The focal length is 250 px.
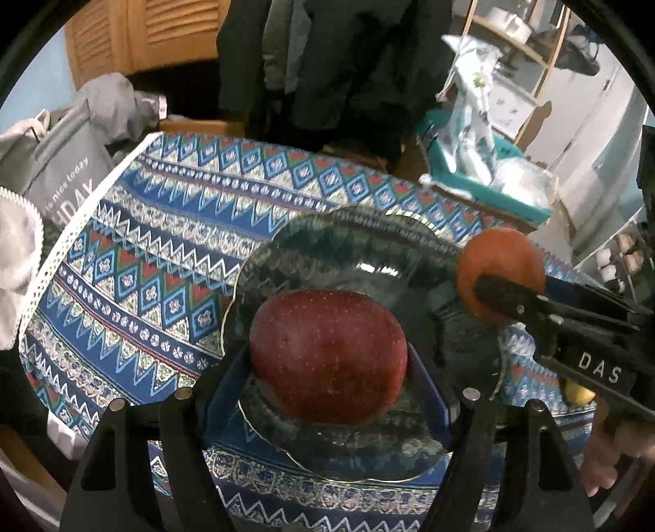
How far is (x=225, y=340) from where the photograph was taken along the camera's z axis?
164 millimetres

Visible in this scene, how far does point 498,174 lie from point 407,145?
23.2cm

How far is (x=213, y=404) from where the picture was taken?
0.224 feet

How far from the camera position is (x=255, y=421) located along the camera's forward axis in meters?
0.141

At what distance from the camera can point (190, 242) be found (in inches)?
9.80

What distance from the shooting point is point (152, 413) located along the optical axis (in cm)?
6.0

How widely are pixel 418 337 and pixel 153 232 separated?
1.042ft

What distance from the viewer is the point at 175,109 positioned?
601mm

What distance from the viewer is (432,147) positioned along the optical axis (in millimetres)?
435

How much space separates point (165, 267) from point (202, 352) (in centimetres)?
10.3

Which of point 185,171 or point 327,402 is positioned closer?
point 327,402

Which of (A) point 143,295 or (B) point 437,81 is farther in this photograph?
(B) point 437,81

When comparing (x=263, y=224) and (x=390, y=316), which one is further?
(x=263, y=224)

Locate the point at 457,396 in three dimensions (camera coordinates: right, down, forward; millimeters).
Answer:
(44, 40, 69)

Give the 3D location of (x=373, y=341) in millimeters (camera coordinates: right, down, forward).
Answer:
(17, 23, 87)

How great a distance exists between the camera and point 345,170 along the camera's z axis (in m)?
0.302

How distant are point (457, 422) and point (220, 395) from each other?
3.12 inches

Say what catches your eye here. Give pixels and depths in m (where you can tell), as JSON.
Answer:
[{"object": "clear scalloped glass plate", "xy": [328, 242]}, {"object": "dark red speckled apple", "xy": [328, 354], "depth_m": 0.084}]
